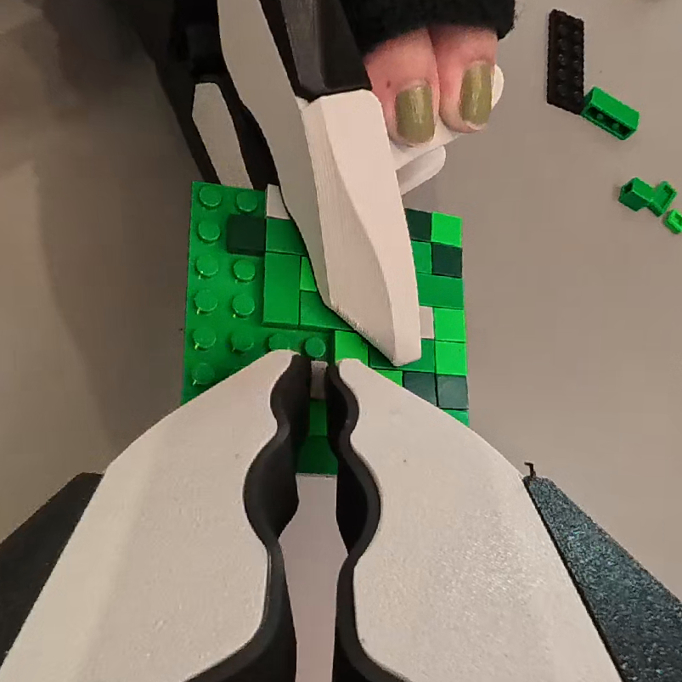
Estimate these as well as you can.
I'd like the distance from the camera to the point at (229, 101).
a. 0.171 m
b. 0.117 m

a. 0.171 m

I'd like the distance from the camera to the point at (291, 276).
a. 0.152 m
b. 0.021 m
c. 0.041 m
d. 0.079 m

a. 0.152 m

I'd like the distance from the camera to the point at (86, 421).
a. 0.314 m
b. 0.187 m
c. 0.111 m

b. 0.187 m

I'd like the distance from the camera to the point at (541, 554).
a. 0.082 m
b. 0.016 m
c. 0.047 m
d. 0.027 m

a. 0.082 m

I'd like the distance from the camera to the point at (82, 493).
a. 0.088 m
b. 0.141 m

a. 0.088 m

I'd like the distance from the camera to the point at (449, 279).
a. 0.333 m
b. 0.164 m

b. 0.164 m

